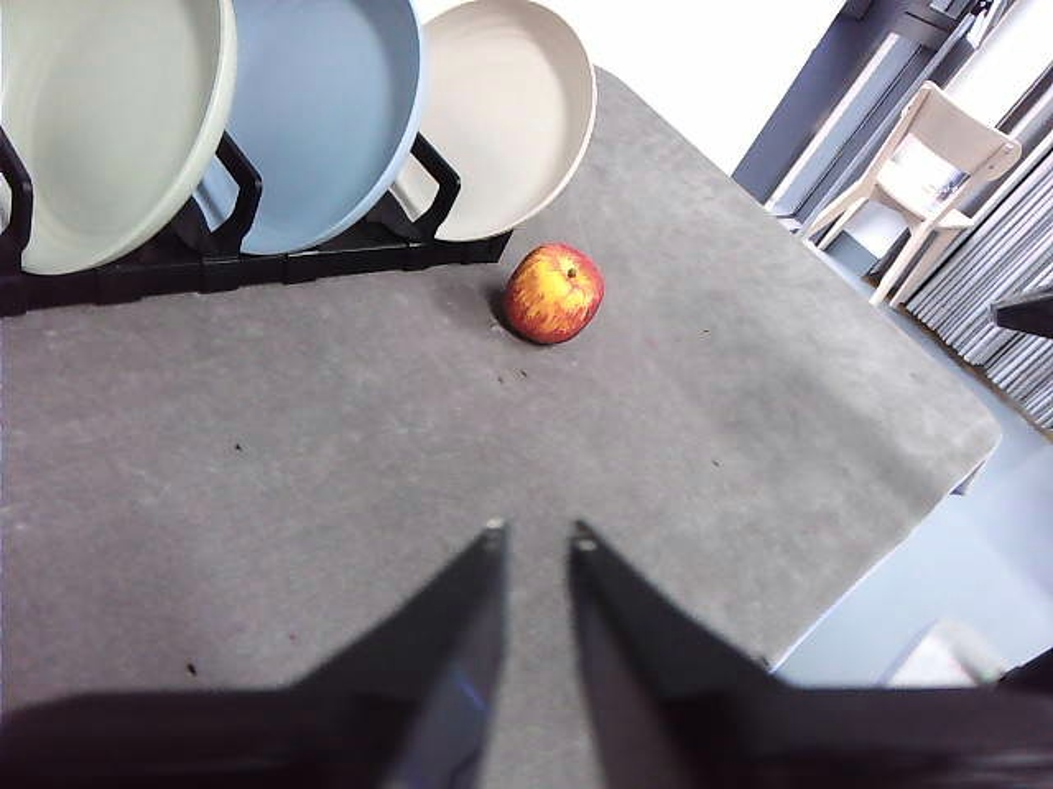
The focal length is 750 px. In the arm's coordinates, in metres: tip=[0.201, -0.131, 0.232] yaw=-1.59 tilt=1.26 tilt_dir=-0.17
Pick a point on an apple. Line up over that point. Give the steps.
Apple: at (553, 293)
Going straight down, the gripper lands: below the picture
Error right in the picture ≈ 0.089 m
Error up in the picture ≈ 0.380 m
Picture right, in the arm's axes = (cos(yaw), sin(yaw)) = (cos(-1.59), sin(-1.59)) = (-0.019, -1.000)
Picture up, in the arm's axes = (-sin(yaw), cos(yaw)) = (1.000, -0.019)
Move = error right × picture right + error up × picture up = 0.089 × (-0.019, -1.000) + 0.380 × (1.000, -0.019) = (0.378, -0.096) m
Target = tip + move = (0.201, -0.131) + (0.378, -0.096) = (0.579, -0.227) m
Length of the move = √(0.378² + (-0.096)²) = 0.390 m
Lined up before the move (within 0.02 m)? 0.390 ≥ 0.02, so no
